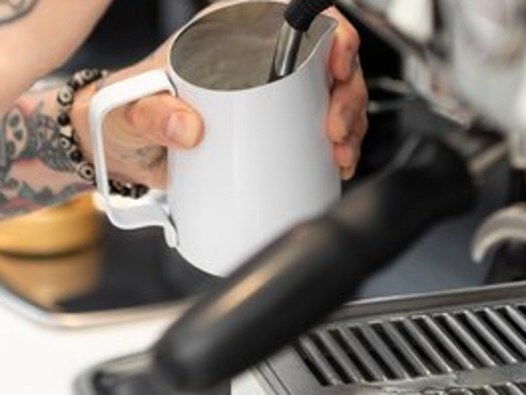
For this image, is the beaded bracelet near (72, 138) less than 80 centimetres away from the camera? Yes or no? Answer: No.
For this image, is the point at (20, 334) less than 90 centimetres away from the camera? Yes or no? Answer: No.
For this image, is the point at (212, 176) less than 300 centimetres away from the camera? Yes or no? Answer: Yes.
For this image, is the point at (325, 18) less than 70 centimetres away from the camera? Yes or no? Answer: No.
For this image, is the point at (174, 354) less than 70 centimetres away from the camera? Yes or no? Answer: No.
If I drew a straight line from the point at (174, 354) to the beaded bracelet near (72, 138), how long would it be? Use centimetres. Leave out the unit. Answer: 44.5
